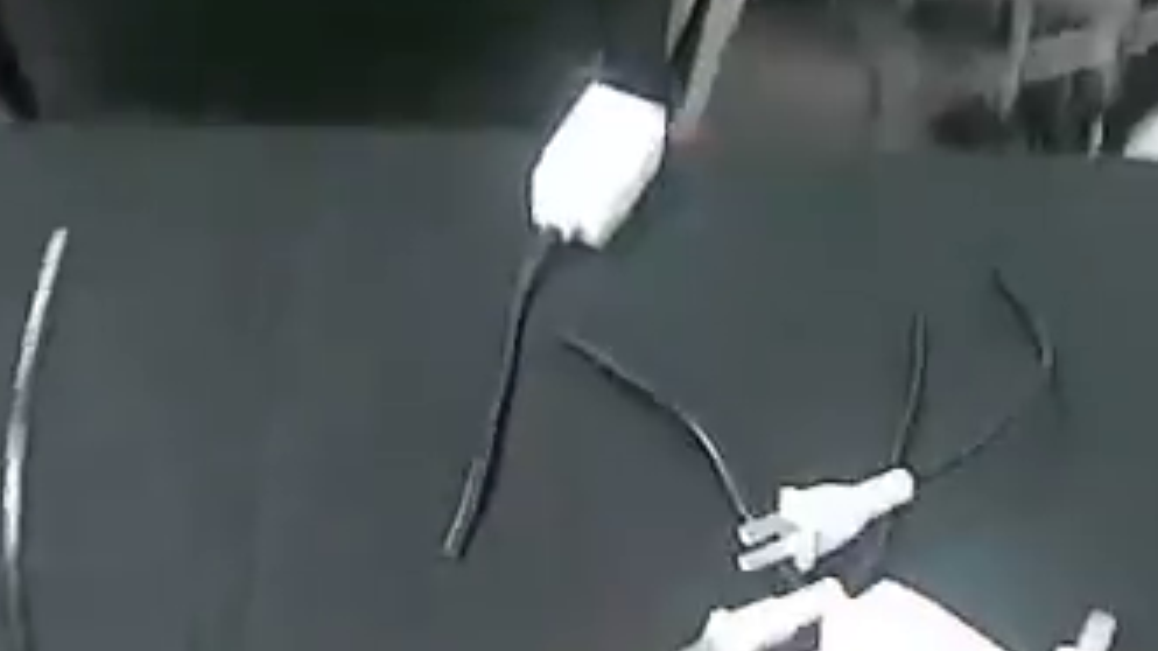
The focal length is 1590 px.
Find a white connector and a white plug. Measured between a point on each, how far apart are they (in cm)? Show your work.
White connector: at (816, 516), depth ≈ 45.6 cm
White plug: at (599, 159), depth ≈ 52.9 cm
Gap across the image ≈ 13.3 cm
Depth gap = 52.9 - 45.6 = 7.3 cm
Straight-line distance = sqrt(gap across the image^2 + depth gap^2) = sqrt(13.3^2 + 7.3^2) = 15.2 cm
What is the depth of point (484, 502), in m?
0.462
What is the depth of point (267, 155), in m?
0.543
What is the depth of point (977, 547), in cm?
46.0
